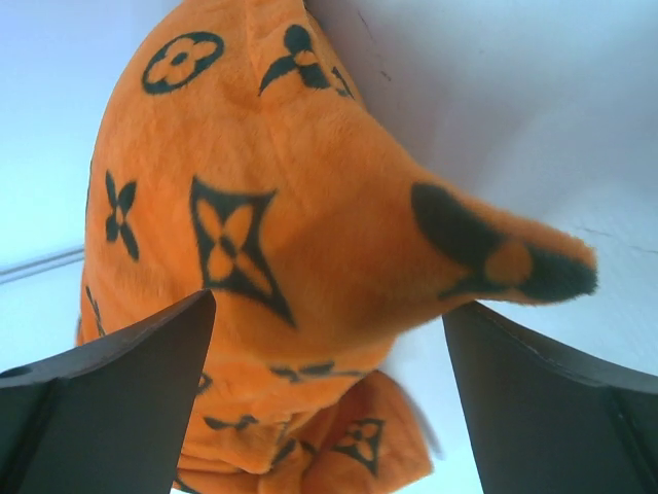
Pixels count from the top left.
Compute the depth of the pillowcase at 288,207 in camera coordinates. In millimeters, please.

152 millimeters

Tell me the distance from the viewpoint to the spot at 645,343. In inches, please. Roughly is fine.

8 inches

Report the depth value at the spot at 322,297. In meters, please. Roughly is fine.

0.15 meters

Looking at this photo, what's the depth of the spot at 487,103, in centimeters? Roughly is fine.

22 centimeters

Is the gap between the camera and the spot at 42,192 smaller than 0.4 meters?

no

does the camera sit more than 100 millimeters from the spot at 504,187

yes

